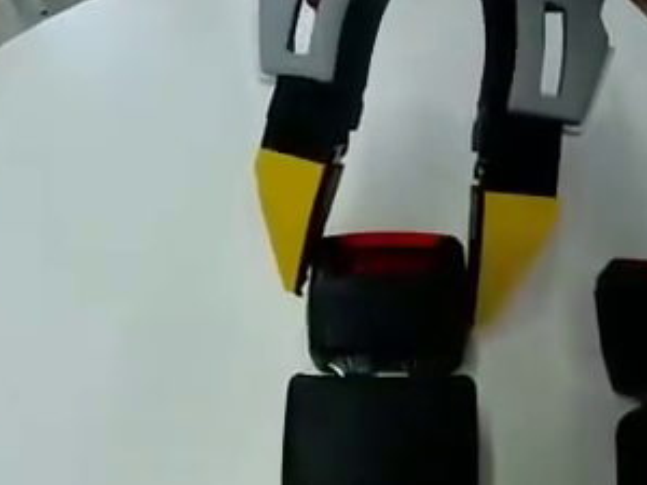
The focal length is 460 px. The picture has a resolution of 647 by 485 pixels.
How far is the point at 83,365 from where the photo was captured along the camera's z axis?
6.64 inches

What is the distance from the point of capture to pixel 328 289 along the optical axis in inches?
5.55

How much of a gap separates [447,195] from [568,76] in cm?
8.7

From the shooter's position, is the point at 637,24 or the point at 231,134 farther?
the point at 637,24

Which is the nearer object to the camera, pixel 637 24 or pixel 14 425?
pixel 14 425

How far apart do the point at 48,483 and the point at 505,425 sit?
0.17 m

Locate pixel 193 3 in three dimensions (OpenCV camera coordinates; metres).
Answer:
(-0.135, -0.254, 0.413)

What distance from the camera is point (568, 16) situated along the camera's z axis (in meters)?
0.10

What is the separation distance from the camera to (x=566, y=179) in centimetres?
19.0

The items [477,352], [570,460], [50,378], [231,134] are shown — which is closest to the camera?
[570,460]

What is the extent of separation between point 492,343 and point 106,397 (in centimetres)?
14.7

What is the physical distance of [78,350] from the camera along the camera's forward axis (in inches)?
6.85

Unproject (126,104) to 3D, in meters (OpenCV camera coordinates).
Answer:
(-0.137, -0.104, 0.293)

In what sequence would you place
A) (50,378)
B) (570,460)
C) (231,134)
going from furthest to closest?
1. (231,134)
2. (50,378)
3. (570,460)

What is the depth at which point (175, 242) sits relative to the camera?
0.653 feet

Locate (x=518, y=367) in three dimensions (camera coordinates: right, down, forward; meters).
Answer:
(0.066, 0.040, 0.140)

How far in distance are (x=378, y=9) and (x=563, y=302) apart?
0.12m

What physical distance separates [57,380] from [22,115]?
0.30 metres

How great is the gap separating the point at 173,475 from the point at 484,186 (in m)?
0.14

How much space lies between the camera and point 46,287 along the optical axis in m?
0.20

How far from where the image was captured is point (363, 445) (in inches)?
4.10

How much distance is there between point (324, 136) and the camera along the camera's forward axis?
13.4cm
